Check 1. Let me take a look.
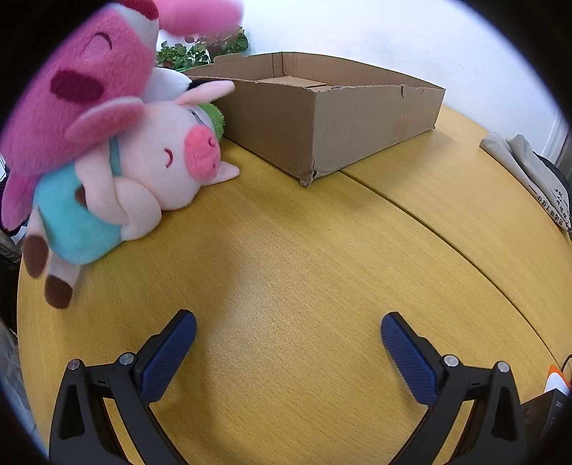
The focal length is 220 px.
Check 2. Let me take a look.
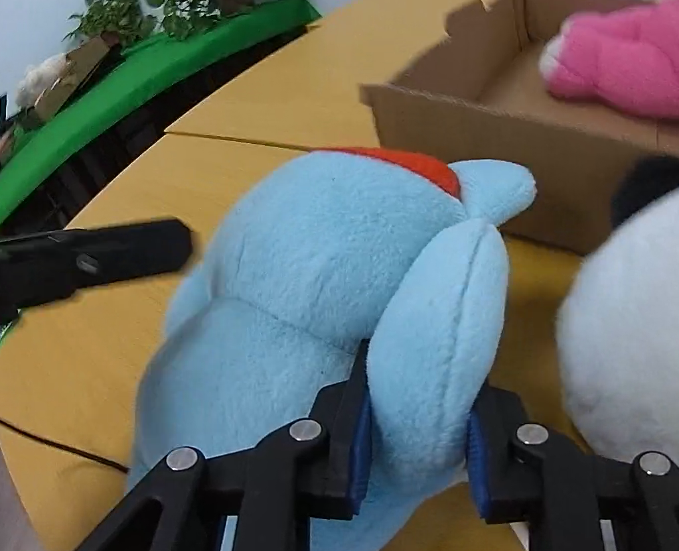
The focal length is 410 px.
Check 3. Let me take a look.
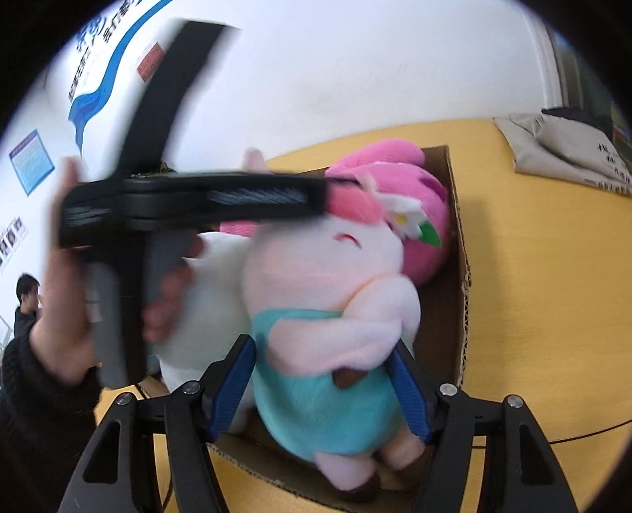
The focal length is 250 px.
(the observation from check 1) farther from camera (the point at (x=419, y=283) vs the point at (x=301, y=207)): The point at (x=301, y=207)
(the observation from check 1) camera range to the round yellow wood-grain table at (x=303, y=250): 13.9 cm
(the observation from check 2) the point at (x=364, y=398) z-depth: 9.7 cm
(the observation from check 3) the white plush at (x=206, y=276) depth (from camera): 16.5 cm
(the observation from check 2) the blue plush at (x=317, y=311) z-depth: 12.3 cm
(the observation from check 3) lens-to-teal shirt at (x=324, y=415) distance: 8.5 cm
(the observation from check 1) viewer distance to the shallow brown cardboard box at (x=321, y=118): 13.2 cm
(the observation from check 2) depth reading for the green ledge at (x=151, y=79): 83.4 cm
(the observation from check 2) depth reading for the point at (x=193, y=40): 100.9 cm
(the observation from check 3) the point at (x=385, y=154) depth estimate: 25.1 cm
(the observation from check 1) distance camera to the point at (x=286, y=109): 14.0 cm
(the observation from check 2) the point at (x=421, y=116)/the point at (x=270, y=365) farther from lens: The point at (x=421, y=116)
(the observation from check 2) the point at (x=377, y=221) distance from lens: 12.9 cm
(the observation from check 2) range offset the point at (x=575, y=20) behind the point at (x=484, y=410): 22.2 cm
